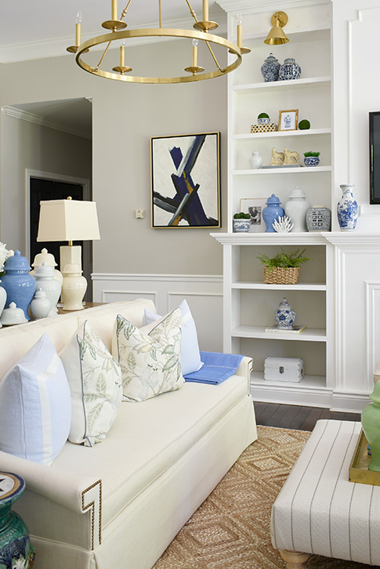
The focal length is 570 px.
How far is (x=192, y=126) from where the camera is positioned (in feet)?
15.9

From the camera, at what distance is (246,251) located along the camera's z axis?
4.80 m

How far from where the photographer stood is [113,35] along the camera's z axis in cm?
233

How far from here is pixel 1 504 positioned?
1.54m

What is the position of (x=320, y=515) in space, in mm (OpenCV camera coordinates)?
(428, 755, 1878)

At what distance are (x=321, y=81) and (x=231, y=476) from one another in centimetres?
292

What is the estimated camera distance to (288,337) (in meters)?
4.31

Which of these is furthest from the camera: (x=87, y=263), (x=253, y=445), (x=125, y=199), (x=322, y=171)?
(x=87, y=263)

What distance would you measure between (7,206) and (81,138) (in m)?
1.78

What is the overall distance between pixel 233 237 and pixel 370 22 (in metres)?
1.80

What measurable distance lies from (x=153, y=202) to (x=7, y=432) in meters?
3.34

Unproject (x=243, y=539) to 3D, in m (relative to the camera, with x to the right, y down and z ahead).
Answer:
(0.22, 1.03, 2.33)

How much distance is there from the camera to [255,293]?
4.80 meters

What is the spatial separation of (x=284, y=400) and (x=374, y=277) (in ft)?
3.80

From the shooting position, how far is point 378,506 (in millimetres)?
1869

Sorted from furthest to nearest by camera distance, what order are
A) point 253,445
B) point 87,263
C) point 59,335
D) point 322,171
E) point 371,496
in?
point 87,263, point 322,171, point 253,445, point 59,335, point 371,496

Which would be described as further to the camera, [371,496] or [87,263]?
[87,263]

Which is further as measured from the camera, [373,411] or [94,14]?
[94,14]

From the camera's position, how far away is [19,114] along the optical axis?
5.82 m

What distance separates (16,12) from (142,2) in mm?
1059

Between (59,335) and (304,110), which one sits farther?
(304,110)

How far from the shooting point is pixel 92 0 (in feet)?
14.5

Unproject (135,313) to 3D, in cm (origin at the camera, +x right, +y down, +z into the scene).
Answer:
(-31, 17, 329)
